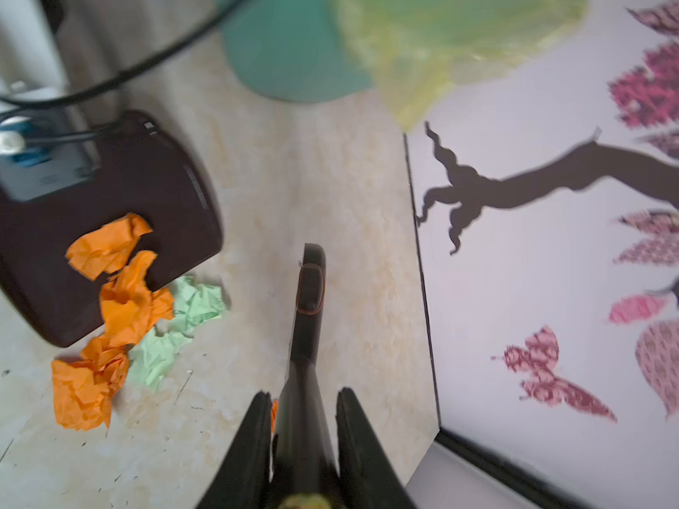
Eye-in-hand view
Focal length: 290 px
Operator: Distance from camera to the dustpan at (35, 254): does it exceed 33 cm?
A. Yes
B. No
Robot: B
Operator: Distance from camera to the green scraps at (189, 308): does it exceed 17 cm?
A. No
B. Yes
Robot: B
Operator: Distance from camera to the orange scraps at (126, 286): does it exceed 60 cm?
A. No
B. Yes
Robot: A
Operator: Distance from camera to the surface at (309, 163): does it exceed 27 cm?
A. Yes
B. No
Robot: A
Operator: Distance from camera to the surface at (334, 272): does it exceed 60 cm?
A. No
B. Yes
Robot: A
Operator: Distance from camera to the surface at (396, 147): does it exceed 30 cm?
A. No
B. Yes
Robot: B
